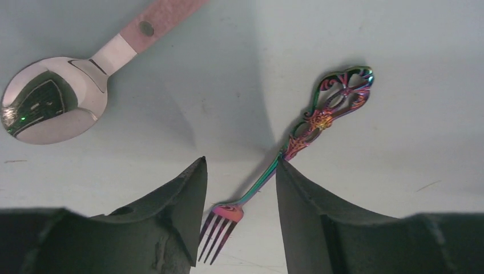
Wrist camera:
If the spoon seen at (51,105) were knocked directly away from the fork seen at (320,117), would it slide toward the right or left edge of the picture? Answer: Left.
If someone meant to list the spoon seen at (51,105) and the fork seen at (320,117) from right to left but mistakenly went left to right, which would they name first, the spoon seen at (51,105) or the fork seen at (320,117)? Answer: The spoon.
